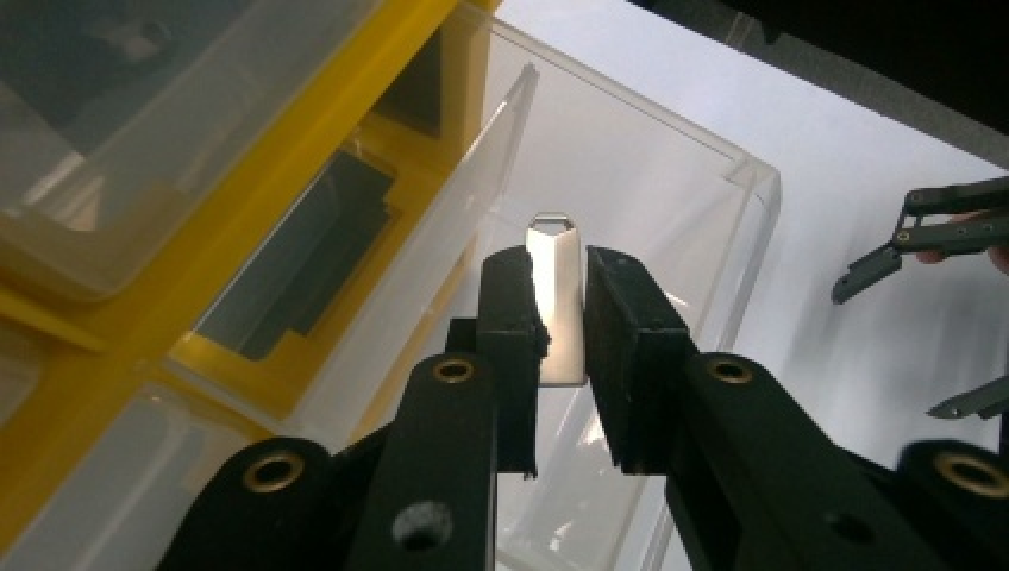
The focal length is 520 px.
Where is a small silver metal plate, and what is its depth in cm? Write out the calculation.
Pixel: (560, 253)
Edges: (555, 215), (555, 386)
Size in the image = 386 - 215 = 171 px
Physical size ~ 3.4 cm
Distance from the camera = focal length * physical size / size in the image = 520 * 3.4 / 171 = 10.3 cm
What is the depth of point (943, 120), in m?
1.312
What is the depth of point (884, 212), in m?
0.383
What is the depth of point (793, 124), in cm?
40.7
